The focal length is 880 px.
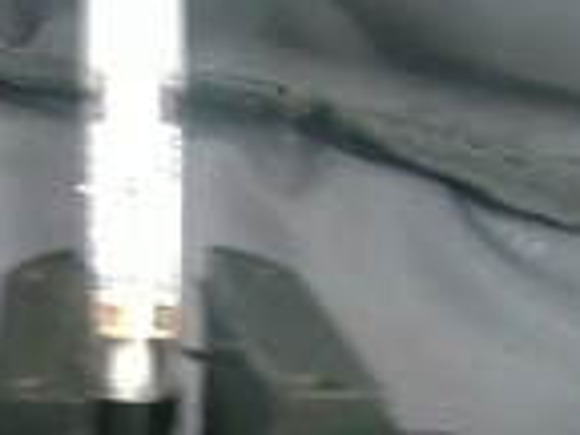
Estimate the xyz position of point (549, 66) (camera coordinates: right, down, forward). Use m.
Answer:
(0.038, -0.023, 0.149)

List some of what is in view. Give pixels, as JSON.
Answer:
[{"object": "thin silver pen", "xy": [130, 94]}]

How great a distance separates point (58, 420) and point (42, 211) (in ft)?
0.218

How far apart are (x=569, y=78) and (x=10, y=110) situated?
8.7 centimetres

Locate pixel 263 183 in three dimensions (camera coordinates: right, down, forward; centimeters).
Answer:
(-0.5, -0.5, 14.2)

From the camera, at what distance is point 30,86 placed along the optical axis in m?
0.136

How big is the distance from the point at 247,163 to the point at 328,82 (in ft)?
0.062

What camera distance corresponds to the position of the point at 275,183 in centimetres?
14.3

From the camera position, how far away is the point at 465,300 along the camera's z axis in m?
0.142

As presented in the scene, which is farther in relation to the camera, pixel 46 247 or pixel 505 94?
pixel 505 94

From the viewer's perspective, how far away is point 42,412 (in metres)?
0.071

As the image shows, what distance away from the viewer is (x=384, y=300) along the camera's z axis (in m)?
0.139

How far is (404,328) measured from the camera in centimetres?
13.8

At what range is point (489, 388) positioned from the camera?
0.449 feet

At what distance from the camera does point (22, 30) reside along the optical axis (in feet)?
0.455

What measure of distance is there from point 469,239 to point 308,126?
3.0 centimetres
